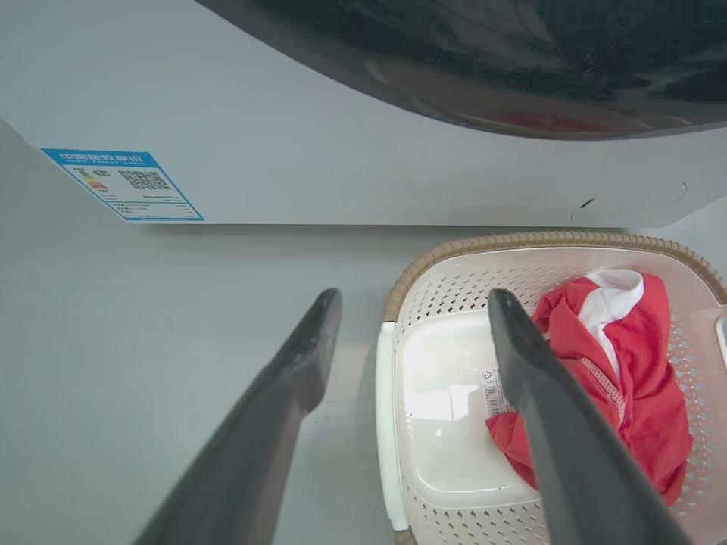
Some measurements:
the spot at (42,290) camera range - 34.4 centimeters
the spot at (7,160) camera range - 37.1 centimeters
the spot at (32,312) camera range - 33.7 centimeters
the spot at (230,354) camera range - 34.5 centimeters
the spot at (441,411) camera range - 30.6 centimeters
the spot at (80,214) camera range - 37.0 centimeters
